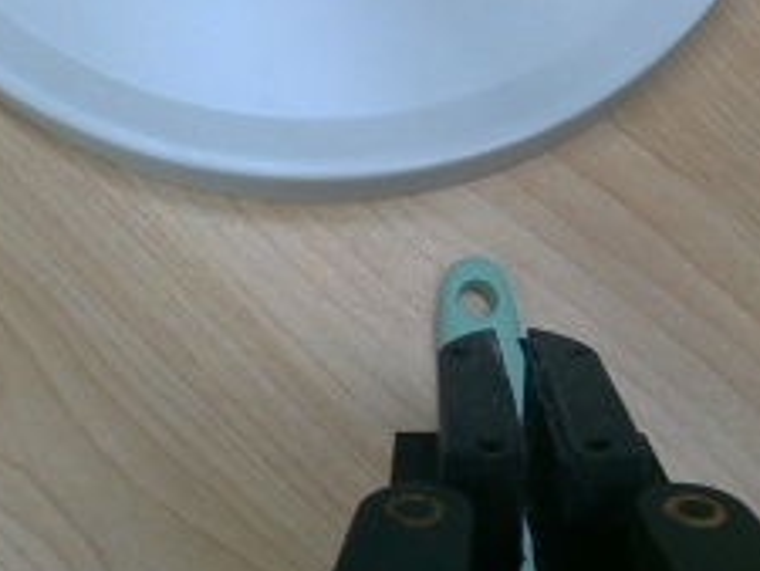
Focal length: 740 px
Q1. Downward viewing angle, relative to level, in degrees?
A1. 77

